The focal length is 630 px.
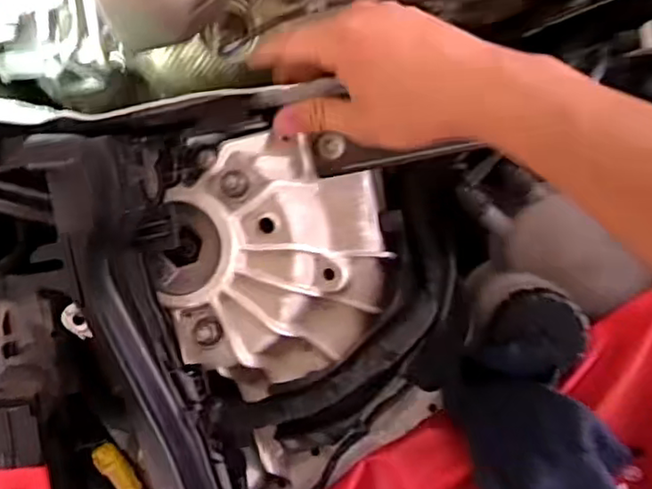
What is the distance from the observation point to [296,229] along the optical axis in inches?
18.33

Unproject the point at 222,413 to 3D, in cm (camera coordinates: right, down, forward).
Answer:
(-7.5, 12.1, 45.1)

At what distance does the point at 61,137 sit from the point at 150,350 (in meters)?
0.151

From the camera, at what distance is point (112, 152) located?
38.0 cm

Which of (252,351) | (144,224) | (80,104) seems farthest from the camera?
(80,104)

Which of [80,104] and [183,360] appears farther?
[80,104]

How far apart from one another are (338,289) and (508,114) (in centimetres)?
20.7

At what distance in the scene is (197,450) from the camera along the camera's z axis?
0.439m

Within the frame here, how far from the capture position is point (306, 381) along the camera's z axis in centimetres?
45.8

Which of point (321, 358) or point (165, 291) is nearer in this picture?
point (165, 291)

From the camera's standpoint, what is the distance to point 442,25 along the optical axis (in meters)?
0.359

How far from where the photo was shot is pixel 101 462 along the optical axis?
48.4cm

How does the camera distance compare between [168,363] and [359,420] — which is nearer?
[168,363]

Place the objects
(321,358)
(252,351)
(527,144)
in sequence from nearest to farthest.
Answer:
(527,144) → (252,351) → (321,358)

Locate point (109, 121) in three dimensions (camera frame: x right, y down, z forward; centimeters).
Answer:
(-13.7, -7.8, 38.0)

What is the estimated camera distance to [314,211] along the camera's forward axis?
1.642 ft

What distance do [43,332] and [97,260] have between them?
101 millimetres

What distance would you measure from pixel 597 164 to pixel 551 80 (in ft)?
0.152

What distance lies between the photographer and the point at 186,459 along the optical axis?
43.5 centimetres

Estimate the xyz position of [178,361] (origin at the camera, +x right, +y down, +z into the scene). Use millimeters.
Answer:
(-104, 82, 436)

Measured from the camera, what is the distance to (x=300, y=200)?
1.579 feet

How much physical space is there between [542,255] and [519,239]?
0.022m

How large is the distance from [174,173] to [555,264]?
311 millimetres
